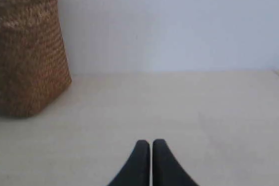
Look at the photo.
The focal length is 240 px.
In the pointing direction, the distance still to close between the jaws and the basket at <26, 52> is three hundred fifty-seven millimetres.
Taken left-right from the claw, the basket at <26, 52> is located two hundred thirty millimetres to the left.
